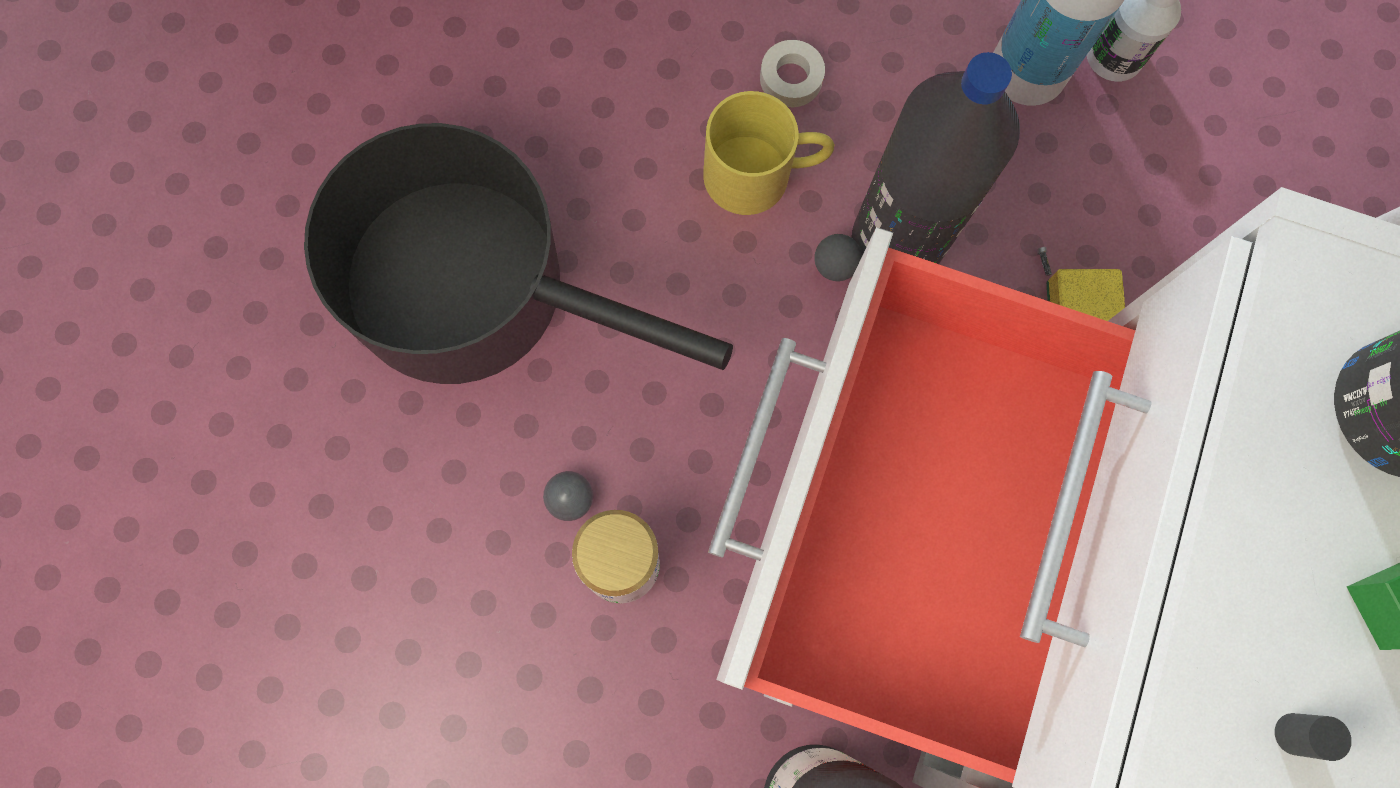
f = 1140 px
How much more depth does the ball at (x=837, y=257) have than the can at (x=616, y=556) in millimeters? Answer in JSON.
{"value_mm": 144}
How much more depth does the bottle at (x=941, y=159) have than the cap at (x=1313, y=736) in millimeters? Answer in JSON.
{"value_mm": 303}
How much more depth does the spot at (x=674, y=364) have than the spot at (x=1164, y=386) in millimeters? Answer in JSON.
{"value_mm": 386}
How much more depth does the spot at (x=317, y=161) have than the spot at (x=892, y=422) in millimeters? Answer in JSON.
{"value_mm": 207}
